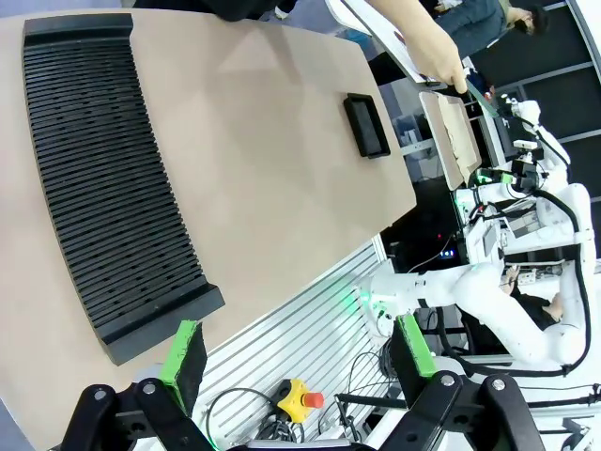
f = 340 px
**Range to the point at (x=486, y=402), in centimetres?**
About 9 centimetres

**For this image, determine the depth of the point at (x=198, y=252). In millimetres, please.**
About 506 millimetres

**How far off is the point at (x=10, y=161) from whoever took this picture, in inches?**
About 12 inches

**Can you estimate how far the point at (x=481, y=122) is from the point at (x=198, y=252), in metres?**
About 4.43 metres

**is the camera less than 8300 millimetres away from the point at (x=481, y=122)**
Yes

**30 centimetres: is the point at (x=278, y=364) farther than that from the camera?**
Yes

